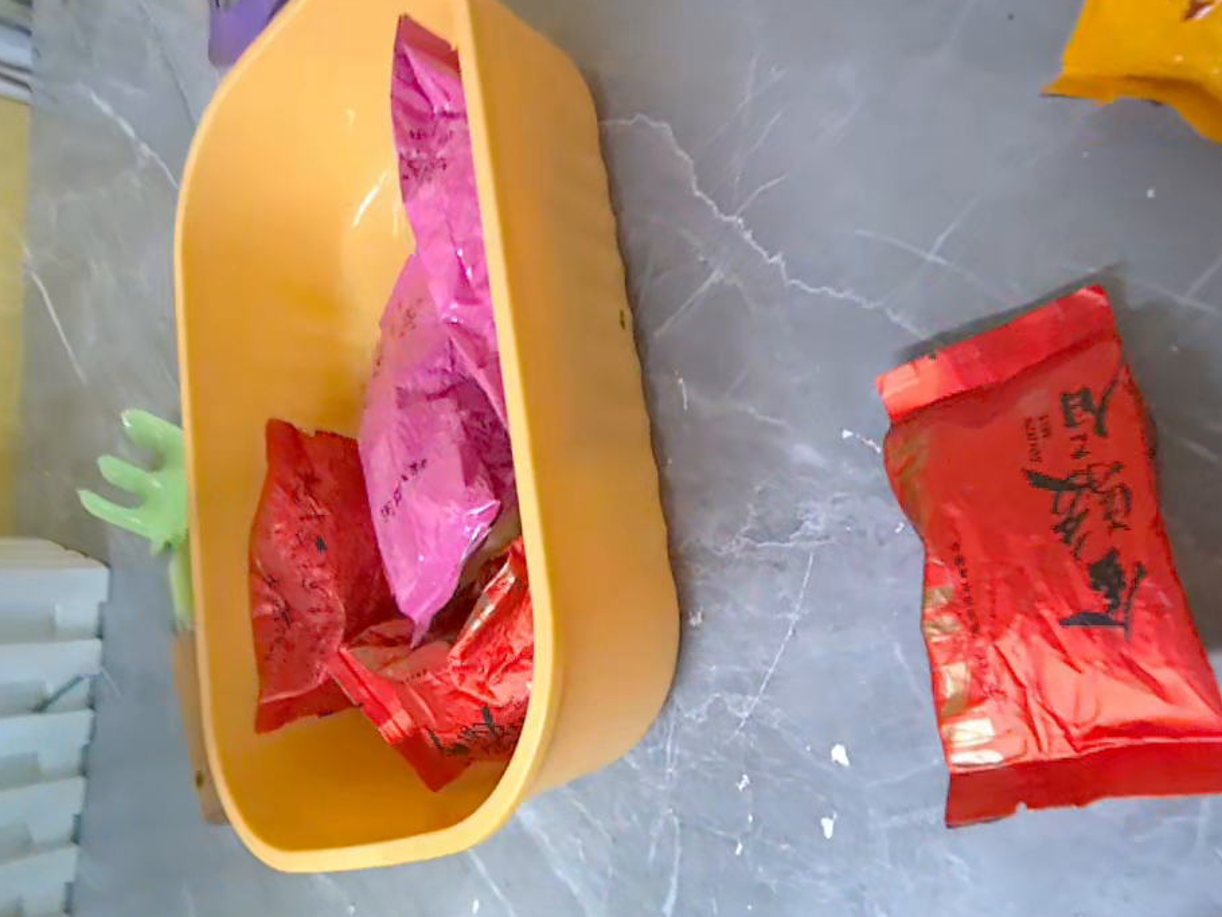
Could you tell me how long the red sachet seen at 1081,711 is in the real world, in inches? Digits only. -> 3.8
Tell me if the red sachet seen at 1081,711 would slide into a 0.9 inches opening without touching the sides. True or false? -> false
